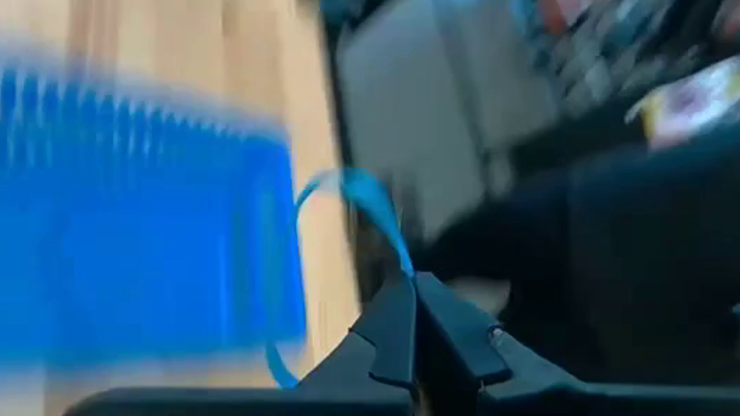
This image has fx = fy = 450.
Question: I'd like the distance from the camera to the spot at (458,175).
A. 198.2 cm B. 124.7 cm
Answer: A. 198.2 cm

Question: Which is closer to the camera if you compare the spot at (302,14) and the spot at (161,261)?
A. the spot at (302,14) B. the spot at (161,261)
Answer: B. the spot at (161,261)

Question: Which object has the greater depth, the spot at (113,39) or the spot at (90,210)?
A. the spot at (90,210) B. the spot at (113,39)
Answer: B. the spot at (113,39)

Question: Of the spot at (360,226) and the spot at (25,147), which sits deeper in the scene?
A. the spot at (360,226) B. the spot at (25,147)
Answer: A. the spot at (360,226)

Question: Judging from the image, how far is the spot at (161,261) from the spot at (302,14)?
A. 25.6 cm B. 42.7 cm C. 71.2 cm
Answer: A. 25.6 cm

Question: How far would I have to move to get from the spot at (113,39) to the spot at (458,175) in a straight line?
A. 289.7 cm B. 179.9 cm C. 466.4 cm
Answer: B. 179.9 cm

